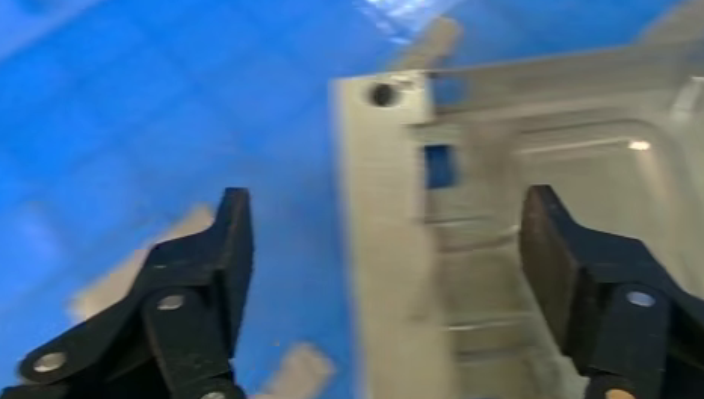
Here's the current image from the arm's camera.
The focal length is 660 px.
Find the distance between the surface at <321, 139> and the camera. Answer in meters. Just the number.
0.265
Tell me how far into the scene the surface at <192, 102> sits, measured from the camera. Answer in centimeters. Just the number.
28.0
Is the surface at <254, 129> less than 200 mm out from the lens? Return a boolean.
False
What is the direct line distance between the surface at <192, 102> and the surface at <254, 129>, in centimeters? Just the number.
3.2
